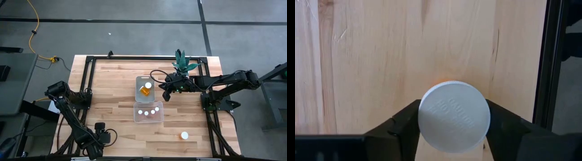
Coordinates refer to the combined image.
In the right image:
What distance separates the white-capped medicine bottle at pixel <453, 116> from the camera? Answer in a sentence. Answer: Its depth is about 8.5 cm.
Along the viewing direction, how far away is pixel <398, 55>? Answer in a sentence. Answer: That's 15.7 cm.
i need the depth for pixel <532, 124>
Tell me briefly. Answer: 6.9 cm.
Find the depth of pixel <307, 109>. Tell me briefly. Answer: Roughly 16.0 cm.
Need depth of pixel <423, 72> from the camera. Answer in a sentence. Answer: That's 16.0 cm.
Give me the depth of pixel <410, 73>. Tell me briefly. Answer: About 16.0 cm from the camera.
